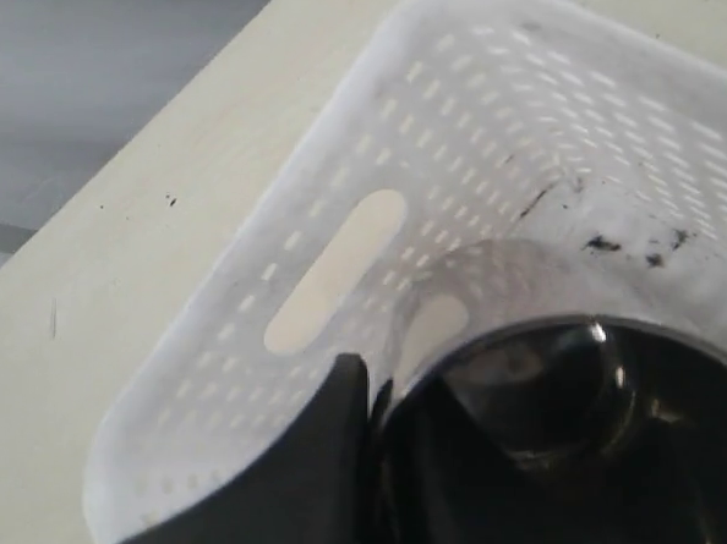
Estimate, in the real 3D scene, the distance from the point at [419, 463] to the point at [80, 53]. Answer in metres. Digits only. 0.600
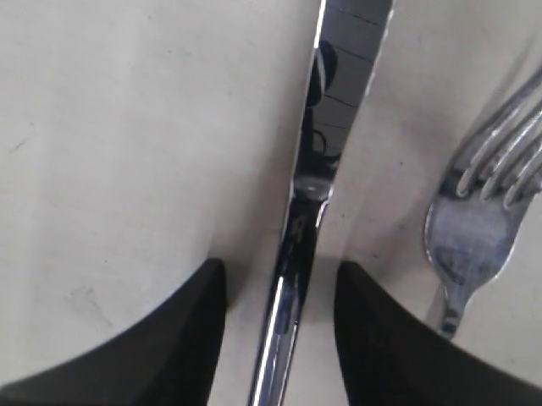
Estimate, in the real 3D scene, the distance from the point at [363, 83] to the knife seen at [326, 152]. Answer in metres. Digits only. 0.020
